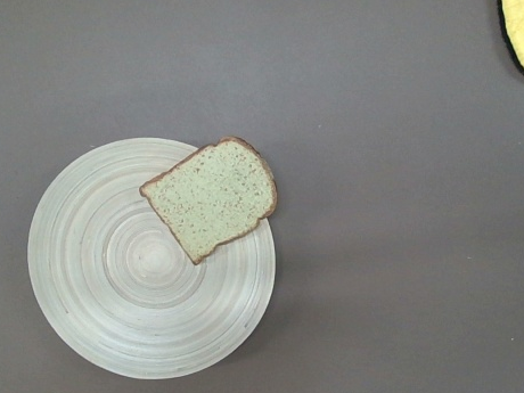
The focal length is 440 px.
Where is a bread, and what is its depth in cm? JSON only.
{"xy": [212, 198], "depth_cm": 50.7}
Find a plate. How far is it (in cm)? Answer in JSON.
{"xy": [116, 293], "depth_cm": 56.9}
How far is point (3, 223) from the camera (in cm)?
56.5
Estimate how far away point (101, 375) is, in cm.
60.0
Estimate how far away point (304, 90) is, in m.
0.533
